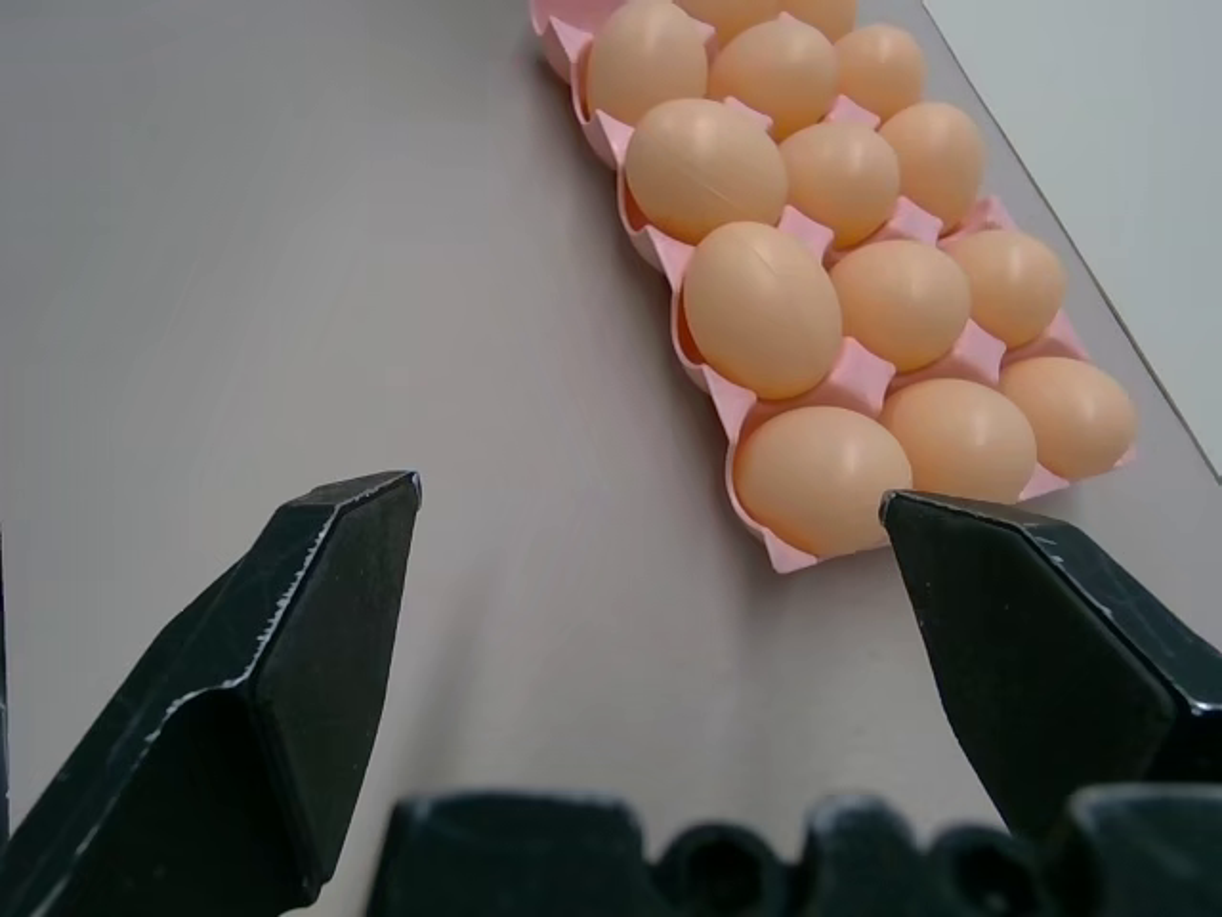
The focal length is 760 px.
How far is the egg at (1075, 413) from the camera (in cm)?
22.6
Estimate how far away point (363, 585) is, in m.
0.08
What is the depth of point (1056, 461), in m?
0.22
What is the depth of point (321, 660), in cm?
6.7
